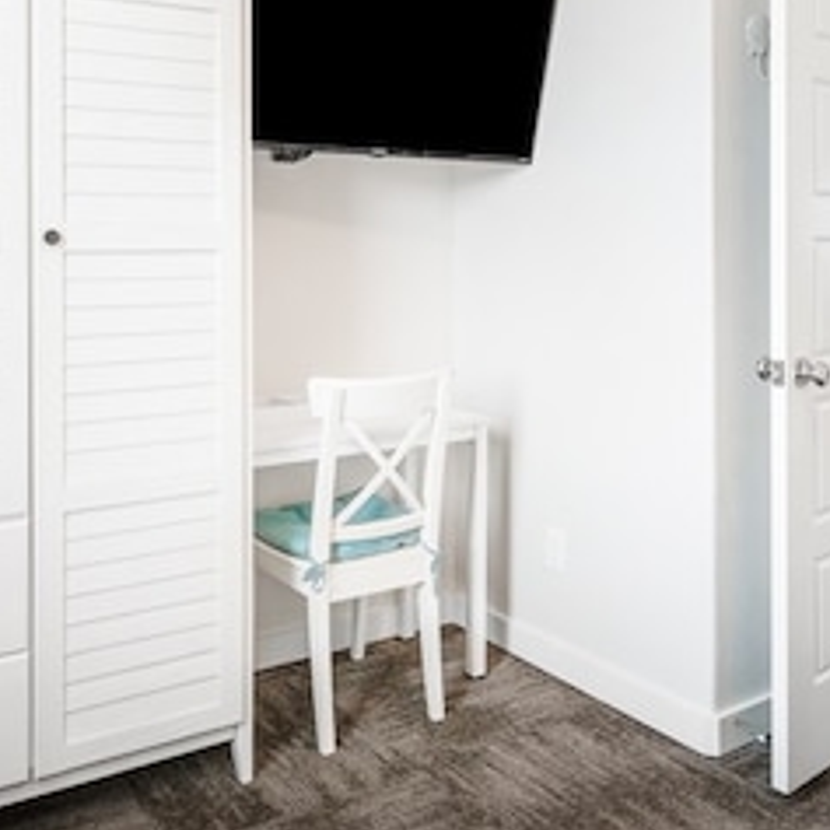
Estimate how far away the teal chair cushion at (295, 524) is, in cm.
249.6
